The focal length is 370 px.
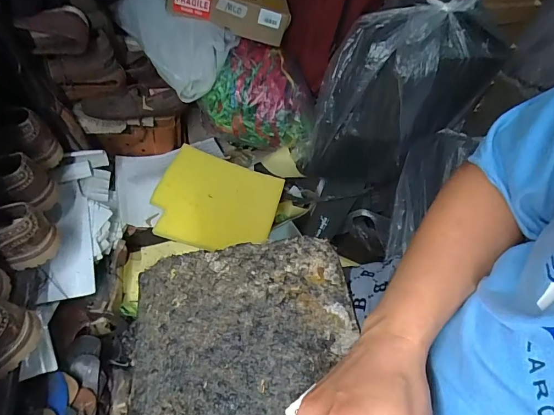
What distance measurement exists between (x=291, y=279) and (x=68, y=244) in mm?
539

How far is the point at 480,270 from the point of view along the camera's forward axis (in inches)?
12.68

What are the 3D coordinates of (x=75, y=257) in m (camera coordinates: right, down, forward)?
(-0.401, 0.099, 0.741)

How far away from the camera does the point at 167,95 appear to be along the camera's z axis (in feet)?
2.824

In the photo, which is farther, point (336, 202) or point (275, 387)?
point (336, 202)

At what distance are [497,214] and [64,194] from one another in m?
0.789

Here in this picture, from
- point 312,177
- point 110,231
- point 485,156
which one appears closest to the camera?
point 485,156

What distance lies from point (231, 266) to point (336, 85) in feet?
1.576

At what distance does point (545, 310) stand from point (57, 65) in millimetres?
861

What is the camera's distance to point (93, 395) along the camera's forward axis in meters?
0.705

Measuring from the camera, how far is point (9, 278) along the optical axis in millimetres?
598

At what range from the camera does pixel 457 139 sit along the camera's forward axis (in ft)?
2.687

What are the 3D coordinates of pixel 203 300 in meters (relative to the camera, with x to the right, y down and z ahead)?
(-0.086, 0.109, 0.434)

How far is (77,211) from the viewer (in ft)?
2.560

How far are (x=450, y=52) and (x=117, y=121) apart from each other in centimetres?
71.6

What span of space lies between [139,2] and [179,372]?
30.96 inches

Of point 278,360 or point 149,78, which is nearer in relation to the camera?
point 278,360

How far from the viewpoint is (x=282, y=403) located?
1.175 ft

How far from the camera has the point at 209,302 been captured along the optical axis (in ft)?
1.417

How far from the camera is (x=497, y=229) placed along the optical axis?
1.061ft

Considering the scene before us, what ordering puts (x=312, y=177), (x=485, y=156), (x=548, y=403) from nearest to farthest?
(x=548, y=403) → (x=485, y=156) → (x=312, y=177)

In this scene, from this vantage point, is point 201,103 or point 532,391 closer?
point 532,391

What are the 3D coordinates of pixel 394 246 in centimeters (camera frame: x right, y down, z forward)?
(27.4, 9.0, 86.9)
